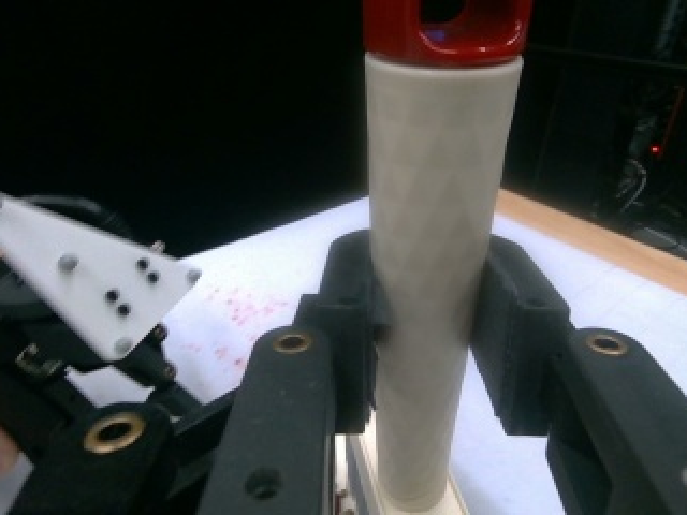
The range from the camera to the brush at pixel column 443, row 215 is 3.1 inches.
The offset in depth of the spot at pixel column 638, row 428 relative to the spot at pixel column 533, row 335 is -0.9 inches.
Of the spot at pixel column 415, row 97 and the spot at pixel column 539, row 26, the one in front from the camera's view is the spot at pixel column 415, row 97.
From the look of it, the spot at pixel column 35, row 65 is 26.8 inches from the camera.
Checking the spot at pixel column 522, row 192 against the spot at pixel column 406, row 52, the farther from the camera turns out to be the spot at pixel column 522, row 192.
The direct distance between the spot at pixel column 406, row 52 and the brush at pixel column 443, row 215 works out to 1.0 inches.
